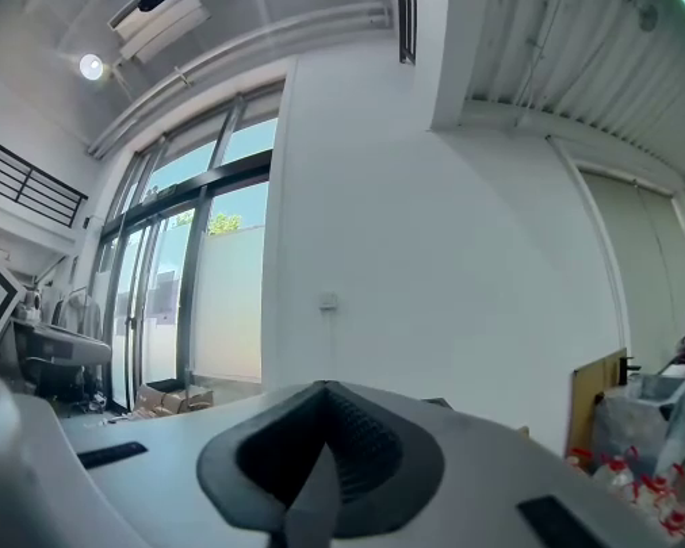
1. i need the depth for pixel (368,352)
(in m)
0.923
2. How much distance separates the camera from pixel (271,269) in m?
1.110
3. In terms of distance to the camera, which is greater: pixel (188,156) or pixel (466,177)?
pixel (188,156)
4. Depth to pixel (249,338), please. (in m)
1.360
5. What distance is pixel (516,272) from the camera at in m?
0.923
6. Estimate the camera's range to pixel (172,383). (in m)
1.056
